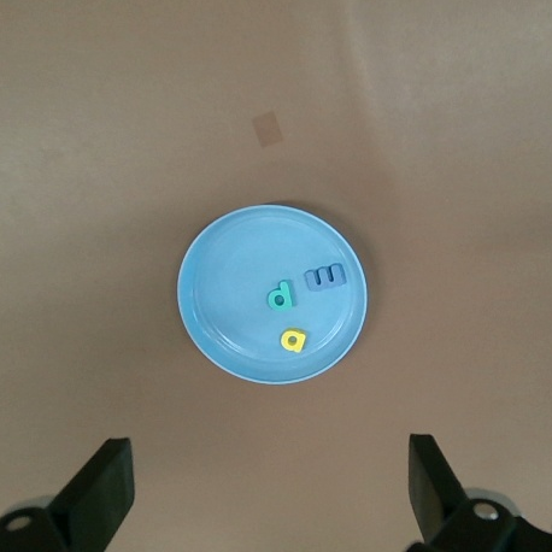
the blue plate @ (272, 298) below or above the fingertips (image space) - above
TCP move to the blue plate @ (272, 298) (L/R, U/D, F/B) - left 2 cm, then up 0 cm, then forward 34 cm
